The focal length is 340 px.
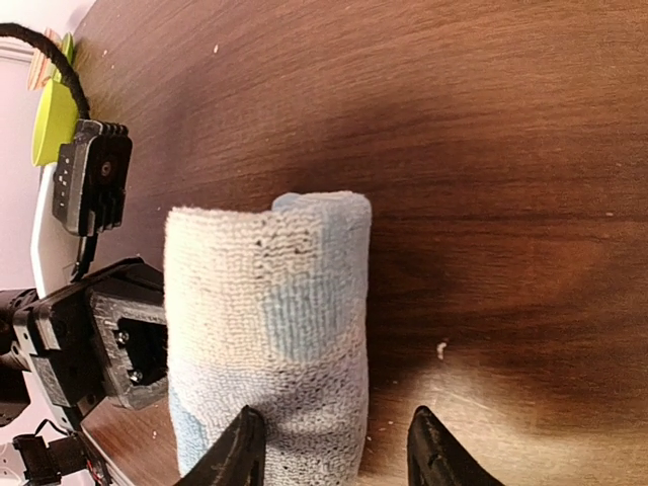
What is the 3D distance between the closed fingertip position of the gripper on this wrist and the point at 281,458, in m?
0.021

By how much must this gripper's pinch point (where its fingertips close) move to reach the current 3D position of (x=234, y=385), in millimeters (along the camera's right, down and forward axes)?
(-28, -14, -4)

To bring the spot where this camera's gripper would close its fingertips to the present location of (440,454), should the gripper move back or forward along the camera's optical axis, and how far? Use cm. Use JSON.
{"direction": "back", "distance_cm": 2.7}

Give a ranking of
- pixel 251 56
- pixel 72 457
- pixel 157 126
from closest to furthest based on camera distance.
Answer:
pixel 251 56, pixel 157 126, pixel 72 457

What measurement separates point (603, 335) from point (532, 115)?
7.8 cm

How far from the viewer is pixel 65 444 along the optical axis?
14.77 inches

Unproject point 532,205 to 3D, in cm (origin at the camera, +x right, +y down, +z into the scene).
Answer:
(6.7, -1.2, 10.0)

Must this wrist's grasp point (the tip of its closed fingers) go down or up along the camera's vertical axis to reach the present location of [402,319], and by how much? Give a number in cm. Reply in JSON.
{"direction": "up", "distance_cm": 2.5}

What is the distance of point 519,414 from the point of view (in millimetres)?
100

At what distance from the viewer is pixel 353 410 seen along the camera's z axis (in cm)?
9.7

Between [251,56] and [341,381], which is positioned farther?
[251,56]

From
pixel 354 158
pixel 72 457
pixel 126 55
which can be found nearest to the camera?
pixel 354 158

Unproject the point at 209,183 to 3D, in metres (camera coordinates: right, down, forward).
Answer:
(-0.068, -0.033, 0.186)

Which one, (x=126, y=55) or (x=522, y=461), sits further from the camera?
(x=126, y=55)

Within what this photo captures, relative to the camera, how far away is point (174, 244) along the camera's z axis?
0.280 ft

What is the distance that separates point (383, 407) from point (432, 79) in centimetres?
13.2

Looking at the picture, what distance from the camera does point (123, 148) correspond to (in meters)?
0.146

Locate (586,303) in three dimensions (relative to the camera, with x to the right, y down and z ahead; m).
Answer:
(0.084, 0.020, 0.089)

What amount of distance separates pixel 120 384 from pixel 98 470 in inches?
17.80

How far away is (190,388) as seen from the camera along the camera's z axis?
9.1 cm

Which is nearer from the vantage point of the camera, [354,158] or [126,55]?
[354,158]

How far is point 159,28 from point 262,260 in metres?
0.274

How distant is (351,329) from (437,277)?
0.139 feet

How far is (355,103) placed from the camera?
13.4 cm

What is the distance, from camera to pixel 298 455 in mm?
93

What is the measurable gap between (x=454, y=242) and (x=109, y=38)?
438mm

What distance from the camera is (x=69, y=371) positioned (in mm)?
117
